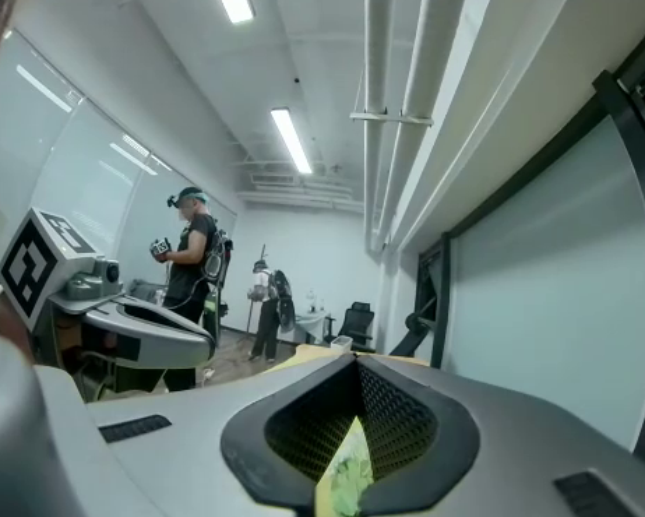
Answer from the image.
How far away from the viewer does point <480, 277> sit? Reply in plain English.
From the viewpoint of this photo, point <480, 277> is 1.20 m away.

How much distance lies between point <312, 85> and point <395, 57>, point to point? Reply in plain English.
The segment joining point <312, 85> and point <395, 57> has a length of 1.03 m.

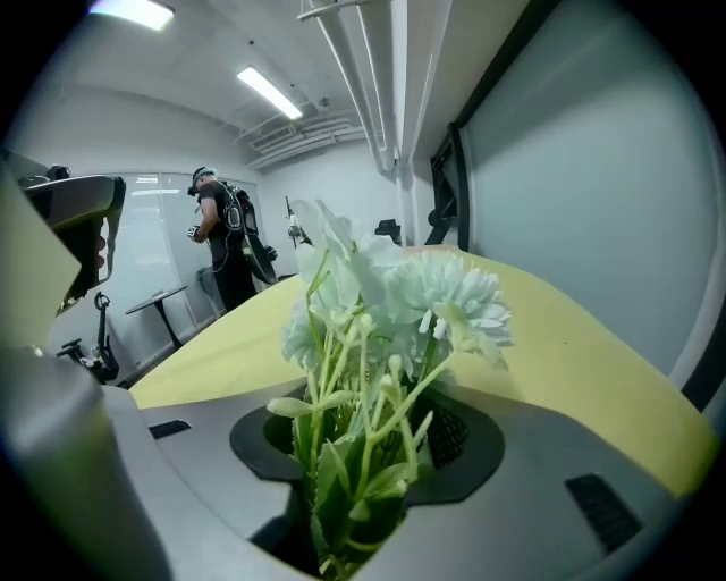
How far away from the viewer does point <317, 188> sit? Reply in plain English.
From the viewpoint of this photo, point <317, 188> is 3.25 m away.

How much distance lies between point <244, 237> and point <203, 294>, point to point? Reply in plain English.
The segment joining point <244, 237> and point <203, 294> has a length of 1.78 m.

